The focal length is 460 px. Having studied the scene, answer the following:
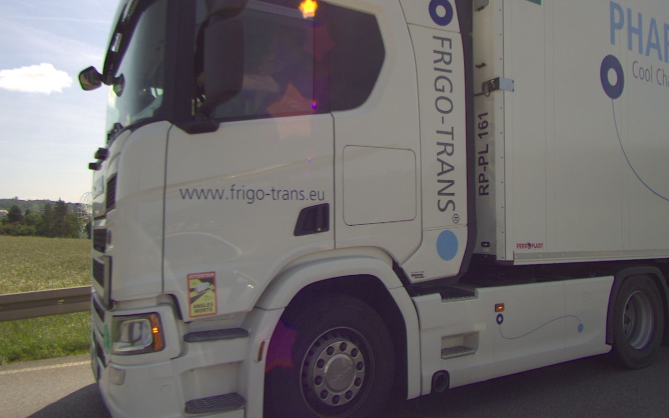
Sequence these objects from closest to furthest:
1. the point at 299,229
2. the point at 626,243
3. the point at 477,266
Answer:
the point at 299,229 → the point at 477,266 → the point at 626,243

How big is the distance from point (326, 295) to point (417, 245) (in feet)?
2.79

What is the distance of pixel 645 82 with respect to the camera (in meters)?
5.21

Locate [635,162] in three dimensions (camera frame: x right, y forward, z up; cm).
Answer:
(313, 508, 46)

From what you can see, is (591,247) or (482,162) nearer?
(482,162)

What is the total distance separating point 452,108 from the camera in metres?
3.75

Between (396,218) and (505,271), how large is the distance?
4.13 ft

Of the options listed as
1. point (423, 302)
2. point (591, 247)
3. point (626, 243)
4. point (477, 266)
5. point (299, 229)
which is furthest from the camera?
point (626, 243)

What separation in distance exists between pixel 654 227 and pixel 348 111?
4.01m

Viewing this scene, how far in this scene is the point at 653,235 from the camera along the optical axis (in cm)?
524

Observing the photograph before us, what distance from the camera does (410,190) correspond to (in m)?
3.53

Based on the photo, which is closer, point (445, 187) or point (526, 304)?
point (445, 187)

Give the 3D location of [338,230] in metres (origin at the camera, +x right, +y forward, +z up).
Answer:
(0.02, 3.21, -0.14)

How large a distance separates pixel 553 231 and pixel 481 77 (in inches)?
63.4

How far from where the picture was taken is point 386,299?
11.2 ft

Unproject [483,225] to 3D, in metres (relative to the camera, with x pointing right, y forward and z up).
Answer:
(1.23, 3.93, -0.14)

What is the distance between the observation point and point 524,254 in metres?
4.19

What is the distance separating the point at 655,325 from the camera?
17.2ft

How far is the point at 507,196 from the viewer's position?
13.5ft

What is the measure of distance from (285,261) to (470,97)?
2.04 m

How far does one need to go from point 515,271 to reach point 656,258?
1874mm

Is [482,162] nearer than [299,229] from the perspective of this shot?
No

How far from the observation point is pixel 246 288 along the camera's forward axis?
12.7 feet
